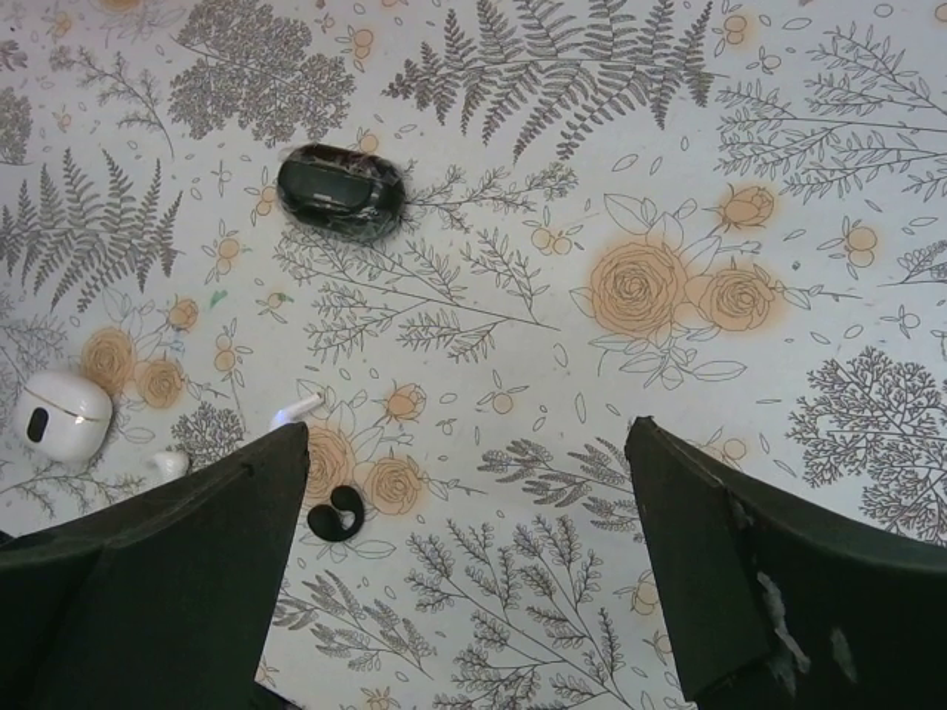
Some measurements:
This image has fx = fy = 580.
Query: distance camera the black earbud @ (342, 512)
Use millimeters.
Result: 276 mm
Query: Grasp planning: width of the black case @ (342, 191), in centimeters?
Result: 3.8 cm
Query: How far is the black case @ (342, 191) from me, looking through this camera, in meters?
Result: 0.268 m
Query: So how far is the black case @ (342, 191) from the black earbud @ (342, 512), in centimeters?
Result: 15.1 cm
